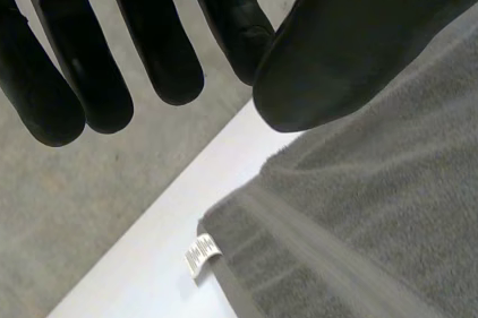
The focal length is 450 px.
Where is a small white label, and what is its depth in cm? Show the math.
Pixel: (204, 247)
Edge pixels: (188, 266), (213, 240)
Span in the image = sqrt((213 - 188)^2 + (266 - 240)^2) = 36 px
Actual span: about 4.4 cm
Distance = focal length * actual span / span in the image = 450 * 4.4 / 36 = 55.0 cm
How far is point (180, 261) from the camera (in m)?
0.550
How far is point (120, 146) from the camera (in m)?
0.743
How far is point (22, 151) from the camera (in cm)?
69.4
